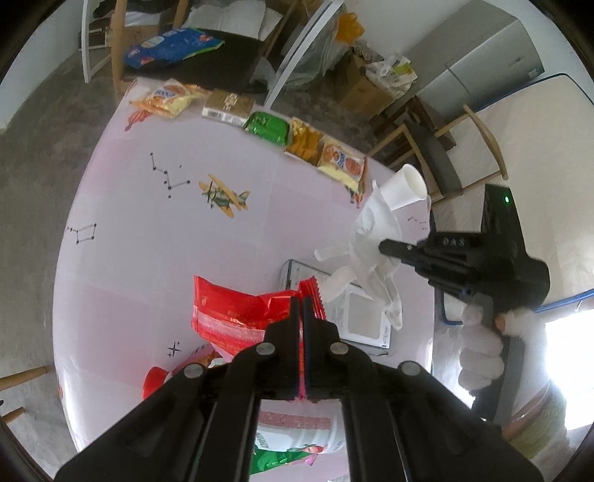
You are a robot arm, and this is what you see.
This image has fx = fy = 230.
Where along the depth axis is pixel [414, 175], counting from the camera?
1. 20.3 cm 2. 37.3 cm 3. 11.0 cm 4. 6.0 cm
2. 37.3 cm
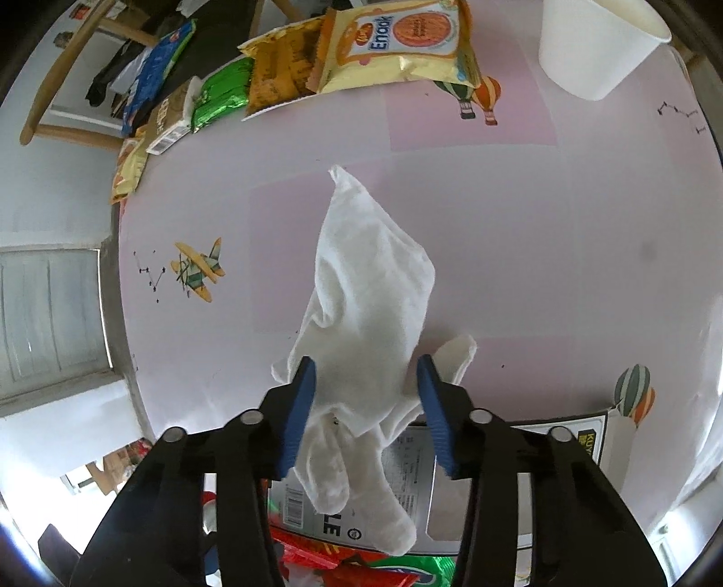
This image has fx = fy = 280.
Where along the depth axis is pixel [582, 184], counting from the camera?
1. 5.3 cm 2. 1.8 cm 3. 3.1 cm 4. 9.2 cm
4. 9.2 cm
